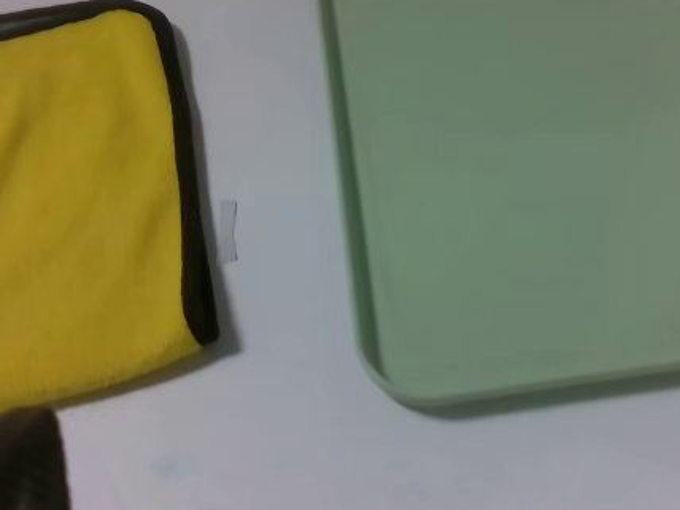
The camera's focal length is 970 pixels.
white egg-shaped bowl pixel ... Not in view.
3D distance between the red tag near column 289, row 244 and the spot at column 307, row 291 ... Red tag not visible.
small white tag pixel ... column 229, row 232
